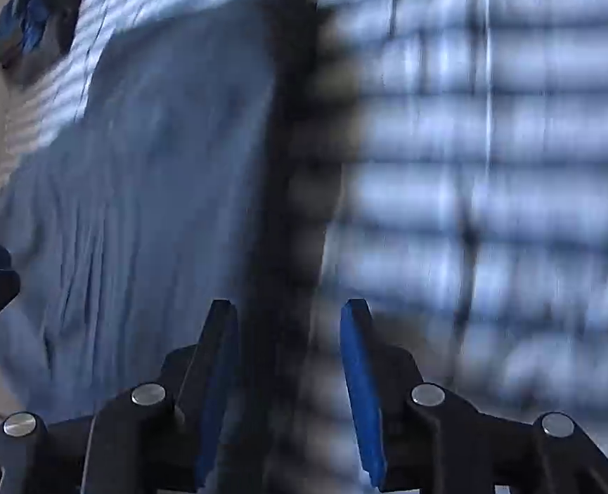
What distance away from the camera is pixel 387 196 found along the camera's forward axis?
0.441 feet

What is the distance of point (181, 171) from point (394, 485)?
5.96 inches

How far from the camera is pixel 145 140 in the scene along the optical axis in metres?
0.200

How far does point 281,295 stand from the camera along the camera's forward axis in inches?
6.29

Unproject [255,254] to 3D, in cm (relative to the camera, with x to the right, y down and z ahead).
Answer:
(-1.7, 0.3, 15.1)

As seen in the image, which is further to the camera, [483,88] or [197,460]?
[483,88]

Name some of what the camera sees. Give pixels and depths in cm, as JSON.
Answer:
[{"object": "quilt", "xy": [600, 134], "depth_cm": 9.1}]

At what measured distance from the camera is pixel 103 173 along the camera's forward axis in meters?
0.234

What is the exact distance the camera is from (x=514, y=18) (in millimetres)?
107

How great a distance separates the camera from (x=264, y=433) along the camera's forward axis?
157mm

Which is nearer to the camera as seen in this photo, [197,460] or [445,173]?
[197,460]

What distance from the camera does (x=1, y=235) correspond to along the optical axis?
341 mm

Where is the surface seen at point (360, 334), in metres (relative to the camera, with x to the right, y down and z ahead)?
(0.014, 0.022, 0.105)

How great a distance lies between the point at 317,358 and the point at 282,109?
0.090 meters

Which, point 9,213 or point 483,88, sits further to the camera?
point 9,213

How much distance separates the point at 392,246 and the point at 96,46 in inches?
13.50

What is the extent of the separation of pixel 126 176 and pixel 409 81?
0.154 m

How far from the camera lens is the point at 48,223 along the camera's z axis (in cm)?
29.5
